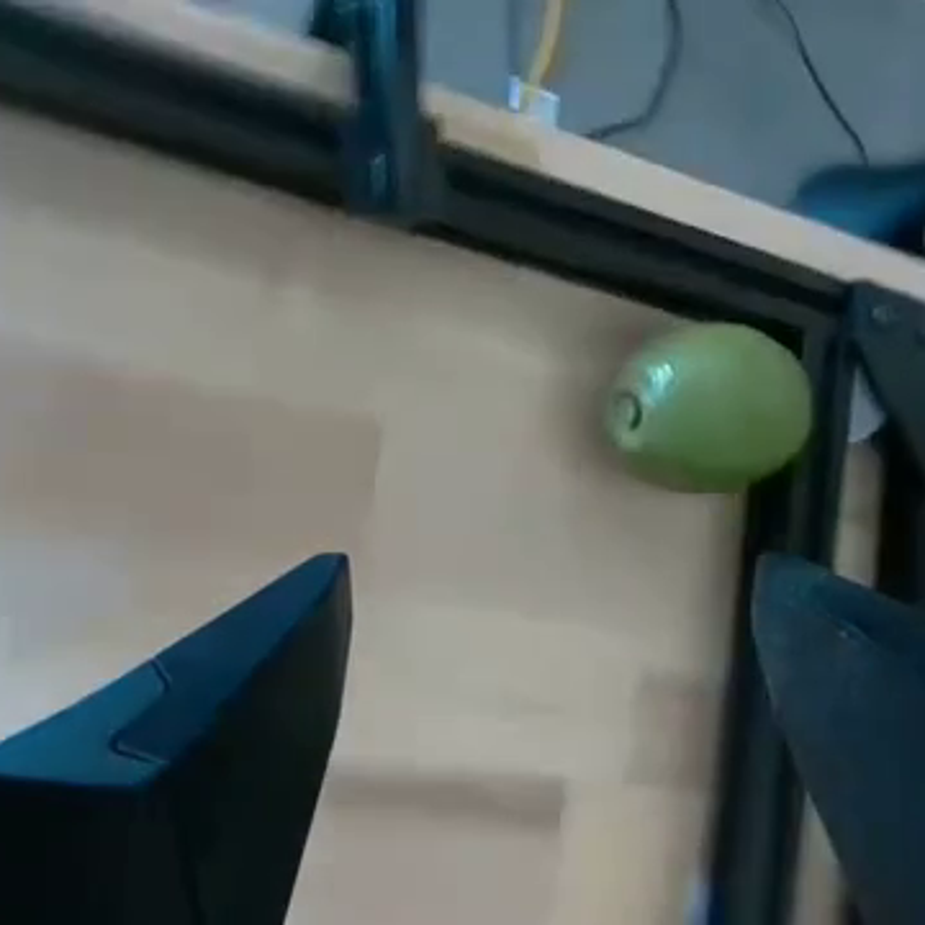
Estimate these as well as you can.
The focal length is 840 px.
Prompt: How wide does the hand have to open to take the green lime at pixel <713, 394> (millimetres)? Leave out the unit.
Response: 60

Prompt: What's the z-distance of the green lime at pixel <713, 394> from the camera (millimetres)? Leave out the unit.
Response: 224

